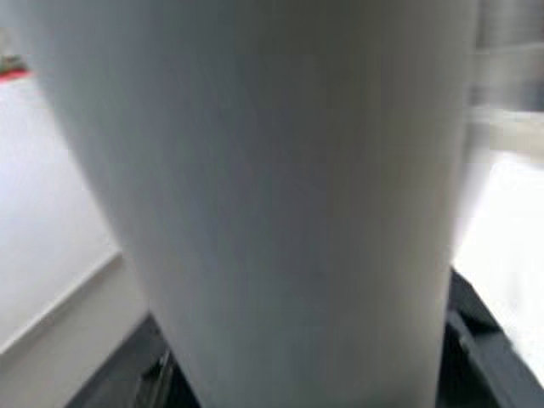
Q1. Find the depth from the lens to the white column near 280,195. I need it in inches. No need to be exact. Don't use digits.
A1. two inches

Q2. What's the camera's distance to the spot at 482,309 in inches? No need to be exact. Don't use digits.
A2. three inches

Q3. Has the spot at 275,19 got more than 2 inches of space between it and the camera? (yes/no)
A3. no

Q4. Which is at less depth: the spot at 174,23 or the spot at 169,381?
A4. the spot at 174,23

